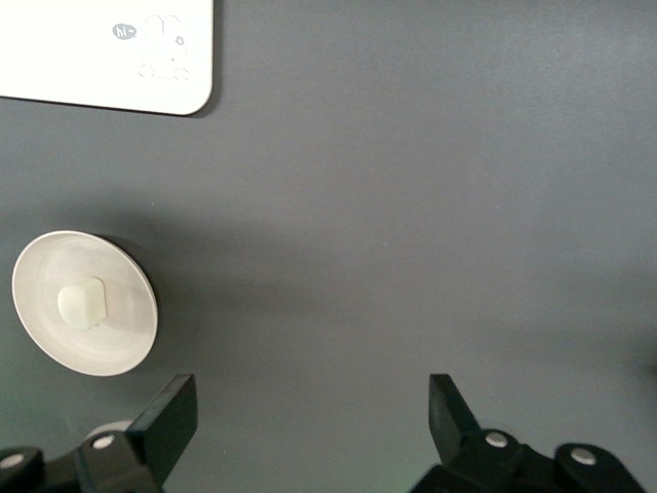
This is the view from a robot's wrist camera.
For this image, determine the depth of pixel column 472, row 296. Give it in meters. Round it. Roughly 0.46 meters.
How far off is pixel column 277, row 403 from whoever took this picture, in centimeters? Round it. Its depth is about 54 centimeters.
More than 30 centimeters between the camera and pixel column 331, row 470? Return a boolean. true
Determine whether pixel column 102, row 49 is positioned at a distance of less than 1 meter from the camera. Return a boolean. true
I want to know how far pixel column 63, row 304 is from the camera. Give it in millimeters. I'd say 492 millimeters.
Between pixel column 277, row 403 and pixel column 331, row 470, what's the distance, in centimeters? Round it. Roughly 13 centimeters.
